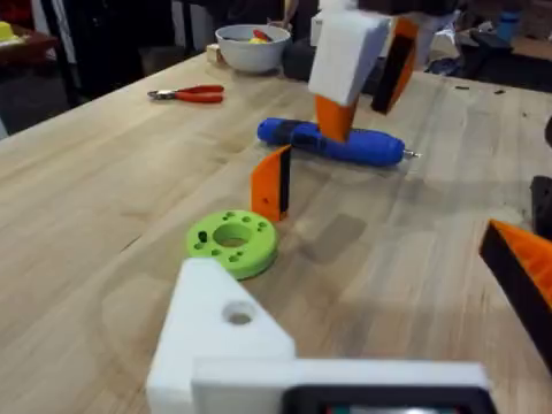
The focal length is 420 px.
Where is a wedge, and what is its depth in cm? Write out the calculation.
Pixel: (270, 182)
Opposite edges: (251, 181), (289, 183)
Apparent size = √((289 - 251)² + (183 - 181)²) = 38 px
Real size ≈ 4.1 cm
Depth = focal length × real size / apparent size = 420 × 4.1 / 38 = 45.3 cm
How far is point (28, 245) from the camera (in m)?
0.420
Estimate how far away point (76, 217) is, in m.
0.457
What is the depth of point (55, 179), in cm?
51.8
